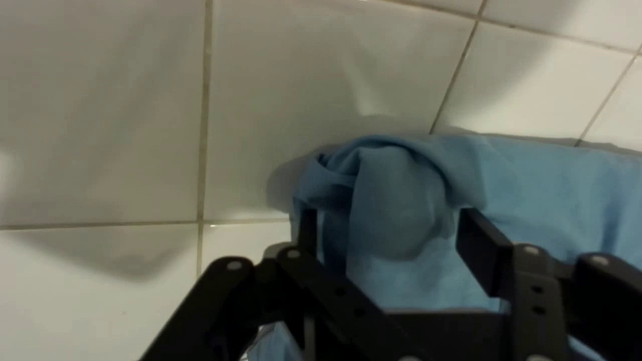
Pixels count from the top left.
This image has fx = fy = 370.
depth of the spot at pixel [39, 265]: 17 cm.
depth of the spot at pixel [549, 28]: 17 cm.
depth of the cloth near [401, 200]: 16 cm.
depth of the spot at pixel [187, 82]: 14 cm.
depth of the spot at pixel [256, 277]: 12 cm.
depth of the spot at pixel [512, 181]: 19 cm.
